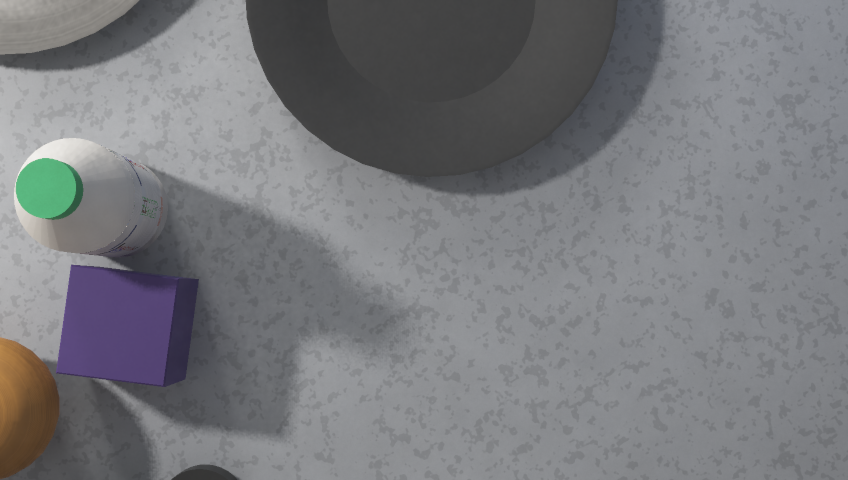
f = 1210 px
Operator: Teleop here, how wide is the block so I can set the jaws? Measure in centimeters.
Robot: 7.8
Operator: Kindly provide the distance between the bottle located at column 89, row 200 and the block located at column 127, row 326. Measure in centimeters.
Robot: 9.0
